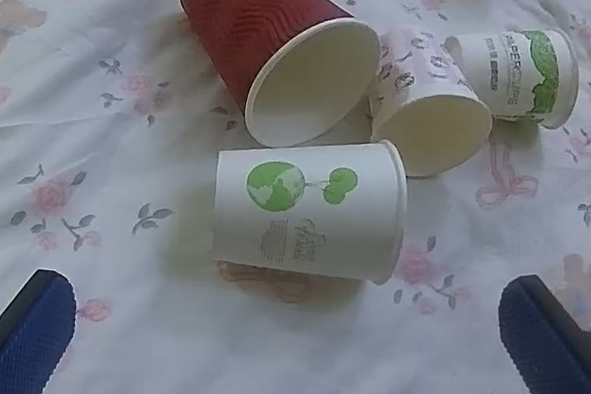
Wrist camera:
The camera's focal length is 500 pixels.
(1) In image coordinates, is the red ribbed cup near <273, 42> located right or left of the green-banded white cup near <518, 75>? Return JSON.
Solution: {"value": "left"}
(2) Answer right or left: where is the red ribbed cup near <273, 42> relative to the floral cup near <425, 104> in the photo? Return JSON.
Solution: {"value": "left"}
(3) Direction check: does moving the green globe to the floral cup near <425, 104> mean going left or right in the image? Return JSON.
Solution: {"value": "right"}
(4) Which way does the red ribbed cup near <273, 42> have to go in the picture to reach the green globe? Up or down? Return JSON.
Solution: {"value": "down"}
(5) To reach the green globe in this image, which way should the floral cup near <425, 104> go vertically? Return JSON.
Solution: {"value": "down"}
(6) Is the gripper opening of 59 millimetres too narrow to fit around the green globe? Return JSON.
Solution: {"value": false}
